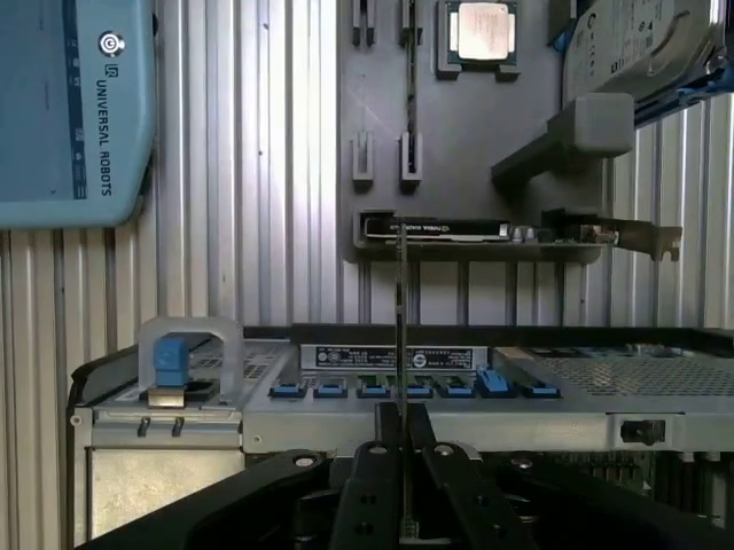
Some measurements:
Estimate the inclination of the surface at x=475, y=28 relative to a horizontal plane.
~2°.
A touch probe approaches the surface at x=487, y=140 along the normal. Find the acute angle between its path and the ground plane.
~89°.
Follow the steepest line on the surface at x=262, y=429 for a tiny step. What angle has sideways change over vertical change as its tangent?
~88°.
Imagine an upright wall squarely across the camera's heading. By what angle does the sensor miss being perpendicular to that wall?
~3°.
